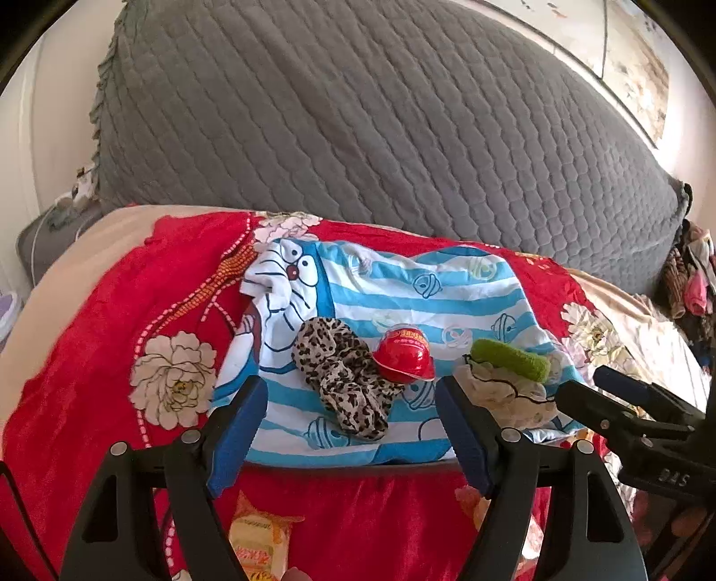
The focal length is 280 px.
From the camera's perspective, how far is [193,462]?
0.197 feet

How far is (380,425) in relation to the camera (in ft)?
0.629

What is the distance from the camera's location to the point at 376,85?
379 mm

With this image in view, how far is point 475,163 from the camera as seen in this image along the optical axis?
1.526 ft

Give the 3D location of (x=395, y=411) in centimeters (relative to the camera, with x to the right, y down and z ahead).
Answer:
(3.6, 8.9, 22.1)

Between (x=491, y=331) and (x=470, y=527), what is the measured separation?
0.729 feet

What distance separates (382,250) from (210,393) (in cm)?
29.9

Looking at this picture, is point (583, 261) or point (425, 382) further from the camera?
point (583, 261)

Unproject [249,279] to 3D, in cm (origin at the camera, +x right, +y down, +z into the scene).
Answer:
(-9.8, -2.5, 24.7)

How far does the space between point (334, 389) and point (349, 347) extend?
46 millimetres

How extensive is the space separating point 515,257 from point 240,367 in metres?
0.491

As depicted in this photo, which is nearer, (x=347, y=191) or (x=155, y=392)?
(x=155, y=392)

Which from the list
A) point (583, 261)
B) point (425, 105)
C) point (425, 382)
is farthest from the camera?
point (583, 261)

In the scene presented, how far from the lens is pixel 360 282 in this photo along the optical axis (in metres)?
0.319

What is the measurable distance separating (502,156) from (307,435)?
0.599m

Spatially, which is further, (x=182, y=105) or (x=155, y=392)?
(x=182, y=105)

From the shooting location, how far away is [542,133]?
41.6 centimetres

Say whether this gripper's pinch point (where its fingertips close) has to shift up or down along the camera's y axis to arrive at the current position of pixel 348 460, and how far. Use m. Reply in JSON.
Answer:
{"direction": "down", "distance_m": 0.058}

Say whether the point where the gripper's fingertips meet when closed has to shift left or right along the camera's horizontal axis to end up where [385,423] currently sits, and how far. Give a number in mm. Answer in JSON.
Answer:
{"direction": "right", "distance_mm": 24}

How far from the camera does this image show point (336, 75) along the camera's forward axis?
36.3cm

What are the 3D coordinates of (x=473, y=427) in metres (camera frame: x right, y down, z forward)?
(0.039, 0.040, 0.078)

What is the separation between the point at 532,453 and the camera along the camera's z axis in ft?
0.200

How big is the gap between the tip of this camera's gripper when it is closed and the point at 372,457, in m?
0.062

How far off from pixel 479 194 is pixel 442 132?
15.1 centimetres

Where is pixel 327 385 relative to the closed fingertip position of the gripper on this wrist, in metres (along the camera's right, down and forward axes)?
(-0.019, 0.023, 0.065)

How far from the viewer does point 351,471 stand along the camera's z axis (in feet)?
0.592

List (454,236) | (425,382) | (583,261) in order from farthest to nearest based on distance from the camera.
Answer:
(583,261) > (454,236) > (425,382)
